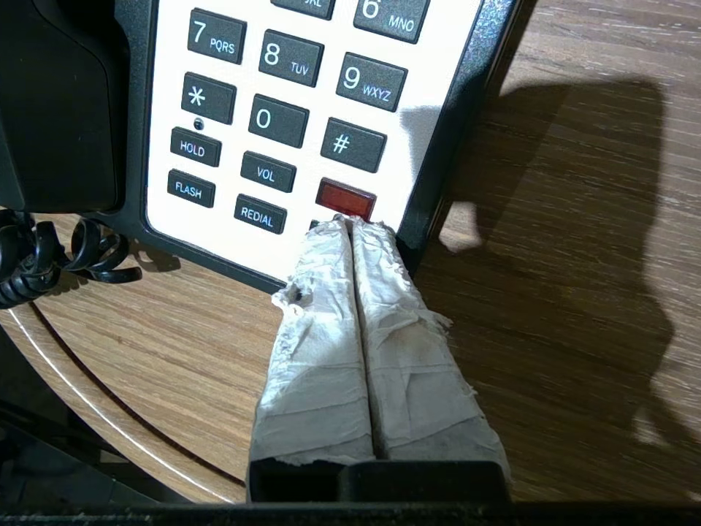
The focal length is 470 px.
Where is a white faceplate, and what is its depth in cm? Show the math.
Position in the image: (311, 102)
Edges: (150, 140), (428, 140)
Apparent span = 428 - 150 = 278 px
Real span ≈ 7.6 cm
Distance = focal length * real span / apparent span = 470 * 7.6 / 278 = 12.8 cm
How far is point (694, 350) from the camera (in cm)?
12.6
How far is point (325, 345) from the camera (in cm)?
8.8
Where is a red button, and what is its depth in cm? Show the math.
Position in the image: (345, 199)
Edges: (318, 189), (372, 209)
Apparent span = sqrt((372 - 318)^2 + (209 - 189)^2) = 58 px
Real span ≈ 1.5 cm
Distance = focal length * real span / apparent span = 470 * 1.5 / 58 = 12.2 cm
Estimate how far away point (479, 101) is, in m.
0.108
